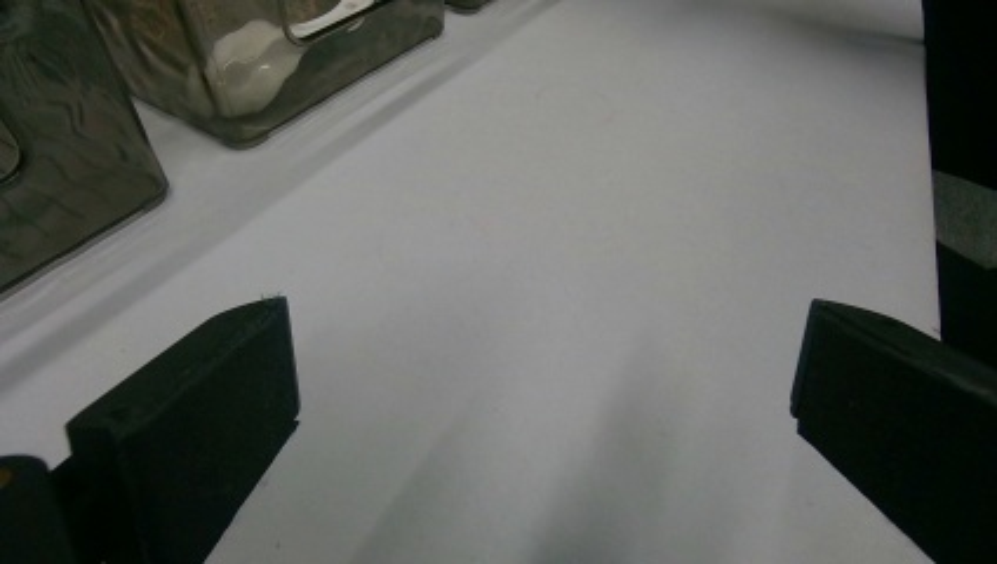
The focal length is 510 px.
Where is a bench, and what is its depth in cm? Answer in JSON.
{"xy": [589, 236], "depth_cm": 19.5}
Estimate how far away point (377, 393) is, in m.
0.14
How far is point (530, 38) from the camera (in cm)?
30.0
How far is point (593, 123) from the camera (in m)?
0.25
